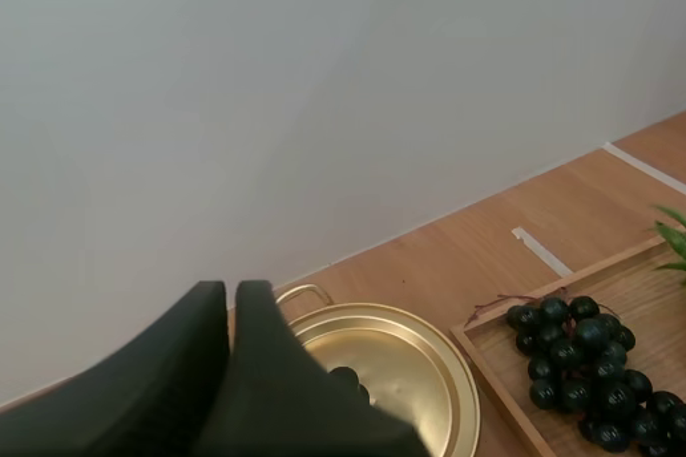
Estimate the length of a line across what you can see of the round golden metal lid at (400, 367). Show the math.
Physical span ~ 14.1 cm
Opposite edges: (337, 305), (477, 442)
Span in the image = sqrt((477 - 337)**2 + (442 - 305)**2) = 196 px
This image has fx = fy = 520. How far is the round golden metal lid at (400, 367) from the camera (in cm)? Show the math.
Depth = focal length * physical span / span in the image = 520 * 14.1 / 196 = 37.4 cm
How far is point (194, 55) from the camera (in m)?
0.40
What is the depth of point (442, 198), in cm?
55.9
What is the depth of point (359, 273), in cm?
53.9
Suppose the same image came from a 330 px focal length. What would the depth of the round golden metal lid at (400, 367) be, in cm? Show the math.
Depth = focal length * physical span / span in the image = 330 * 14.1 / 196 = 23.7 cm
